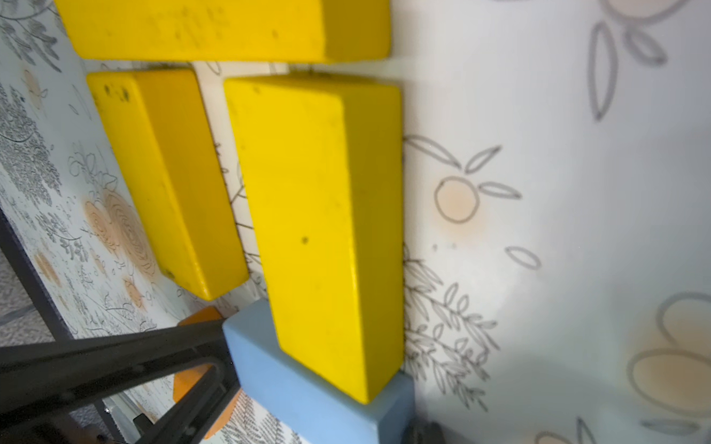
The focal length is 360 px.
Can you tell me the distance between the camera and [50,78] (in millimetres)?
175

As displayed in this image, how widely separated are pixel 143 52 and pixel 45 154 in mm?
191

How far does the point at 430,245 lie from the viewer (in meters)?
0.068

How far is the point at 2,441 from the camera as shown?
0.100 metres

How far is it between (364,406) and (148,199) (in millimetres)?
82

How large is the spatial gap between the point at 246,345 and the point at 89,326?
0.370m

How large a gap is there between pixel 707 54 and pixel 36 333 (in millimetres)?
684

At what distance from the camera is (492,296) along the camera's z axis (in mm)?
62

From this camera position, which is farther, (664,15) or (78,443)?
(78,443)

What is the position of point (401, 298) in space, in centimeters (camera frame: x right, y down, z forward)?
(1.0, 1.5, 7.5)

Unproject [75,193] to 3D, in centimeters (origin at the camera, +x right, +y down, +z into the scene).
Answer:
(-14.8, -1.3, 22.5)

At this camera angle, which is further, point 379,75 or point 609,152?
point 379,75

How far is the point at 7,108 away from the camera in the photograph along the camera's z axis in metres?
0.243

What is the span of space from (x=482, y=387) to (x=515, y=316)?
20 mm

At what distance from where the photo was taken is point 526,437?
0.068 m

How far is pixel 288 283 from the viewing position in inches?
3.10

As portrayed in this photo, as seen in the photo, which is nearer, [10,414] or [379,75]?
[379,75]

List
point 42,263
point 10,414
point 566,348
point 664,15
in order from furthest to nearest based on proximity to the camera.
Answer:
point 42,263 → point 10,414 → point 566,348 → point 664,15

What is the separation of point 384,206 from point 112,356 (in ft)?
0.305

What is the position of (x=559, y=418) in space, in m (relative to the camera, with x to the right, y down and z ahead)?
(0.039, 0.035, 0.061)

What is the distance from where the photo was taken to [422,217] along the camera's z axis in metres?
0.067

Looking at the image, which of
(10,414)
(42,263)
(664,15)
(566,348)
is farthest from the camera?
(42,263)

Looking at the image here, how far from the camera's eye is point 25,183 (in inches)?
11.85
